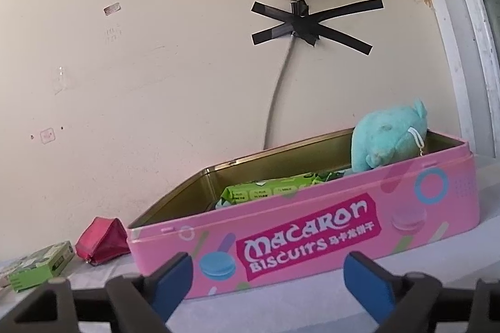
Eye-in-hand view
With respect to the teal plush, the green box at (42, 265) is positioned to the left in the frame.
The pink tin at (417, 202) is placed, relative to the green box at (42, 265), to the right in this shot.
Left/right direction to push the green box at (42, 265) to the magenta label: right.
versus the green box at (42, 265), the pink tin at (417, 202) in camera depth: closer
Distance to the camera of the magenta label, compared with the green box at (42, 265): closer.
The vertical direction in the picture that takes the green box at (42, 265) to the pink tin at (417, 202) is up.
